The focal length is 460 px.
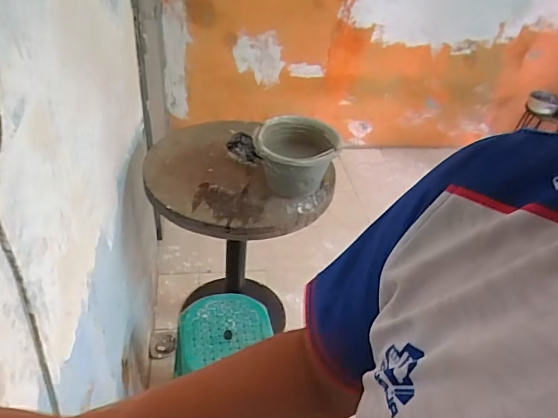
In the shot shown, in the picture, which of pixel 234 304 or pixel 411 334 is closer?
pixel 411 334

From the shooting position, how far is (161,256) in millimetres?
2219

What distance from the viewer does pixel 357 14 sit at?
2521 millimetres

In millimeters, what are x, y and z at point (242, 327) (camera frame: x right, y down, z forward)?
(-102, 336, 1306)

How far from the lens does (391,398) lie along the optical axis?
0.259 metres

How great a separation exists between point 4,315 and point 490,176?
1.860 feet

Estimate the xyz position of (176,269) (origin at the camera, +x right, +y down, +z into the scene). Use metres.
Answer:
(-0.484, 0.284, 2.168)

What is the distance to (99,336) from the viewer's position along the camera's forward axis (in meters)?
1.067

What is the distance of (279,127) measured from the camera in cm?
139.2

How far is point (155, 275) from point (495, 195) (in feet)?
6.509

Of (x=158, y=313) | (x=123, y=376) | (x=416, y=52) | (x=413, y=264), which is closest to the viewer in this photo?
(x=413, y=264)

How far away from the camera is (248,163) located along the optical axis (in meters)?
1.518

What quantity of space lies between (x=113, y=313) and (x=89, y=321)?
297 millimetres

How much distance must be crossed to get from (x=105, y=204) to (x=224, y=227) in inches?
12.38

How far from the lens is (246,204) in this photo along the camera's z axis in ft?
4.309

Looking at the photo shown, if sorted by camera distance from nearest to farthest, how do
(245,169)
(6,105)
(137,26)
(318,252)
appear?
(6,105) → (245,169) → (137,26) → (318,252)

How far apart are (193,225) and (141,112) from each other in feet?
2.330

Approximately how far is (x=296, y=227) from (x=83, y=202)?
60.0 cm

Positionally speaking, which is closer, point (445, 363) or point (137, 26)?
point (445, 363)

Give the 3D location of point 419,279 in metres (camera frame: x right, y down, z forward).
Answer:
(0.080, 0.041, 0.263)

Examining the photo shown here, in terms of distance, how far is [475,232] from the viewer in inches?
9.83

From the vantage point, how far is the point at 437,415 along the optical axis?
0.227m

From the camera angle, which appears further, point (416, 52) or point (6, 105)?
point (416, 52)
